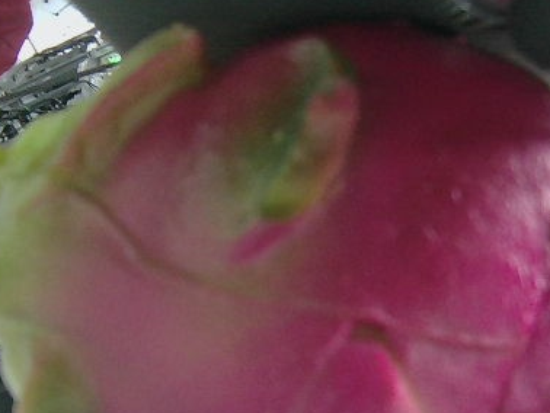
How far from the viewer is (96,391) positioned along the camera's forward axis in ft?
0.296

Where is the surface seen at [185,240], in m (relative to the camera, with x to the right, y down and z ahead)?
(-0.011, 0.004, 0.084)

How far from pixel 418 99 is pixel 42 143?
49mm

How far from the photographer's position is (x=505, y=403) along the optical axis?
80mm

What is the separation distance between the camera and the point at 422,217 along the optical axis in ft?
0.259

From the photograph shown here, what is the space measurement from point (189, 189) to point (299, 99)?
17 mm

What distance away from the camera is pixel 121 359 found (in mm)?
88

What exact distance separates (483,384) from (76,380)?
5.3 centimetres

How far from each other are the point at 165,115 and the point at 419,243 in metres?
0.036

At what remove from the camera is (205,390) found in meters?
0.084

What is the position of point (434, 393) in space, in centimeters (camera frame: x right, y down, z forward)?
(1.9, 2.3, 7.9)

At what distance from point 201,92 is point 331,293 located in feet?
0.099

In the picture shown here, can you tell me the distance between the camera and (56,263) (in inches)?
3.47

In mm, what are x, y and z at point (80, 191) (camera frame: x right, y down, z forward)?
(-25, -2, 88)

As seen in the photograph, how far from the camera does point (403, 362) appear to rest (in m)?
0.078

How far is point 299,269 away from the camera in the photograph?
0.081 meters

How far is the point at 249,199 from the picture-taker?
8.1 centimetres

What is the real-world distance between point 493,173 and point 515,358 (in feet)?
0.074
